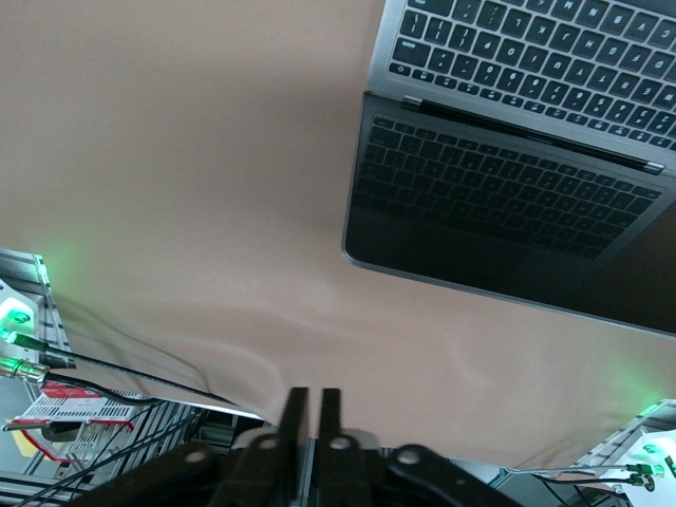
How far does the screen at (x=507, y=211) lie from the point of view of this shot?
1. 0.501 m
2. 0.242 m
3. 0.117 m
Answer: 2.
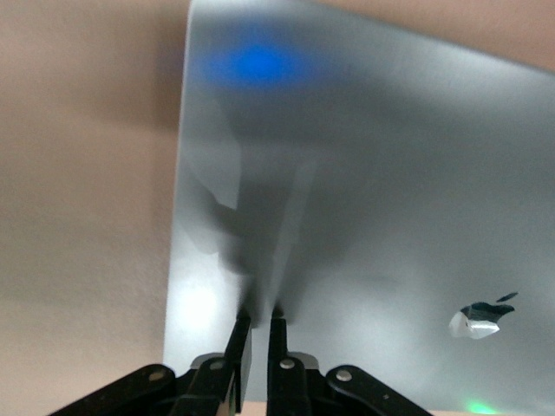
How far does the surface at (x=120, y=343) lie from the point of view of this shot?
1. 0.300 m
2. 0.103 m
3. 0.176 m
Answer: 3.
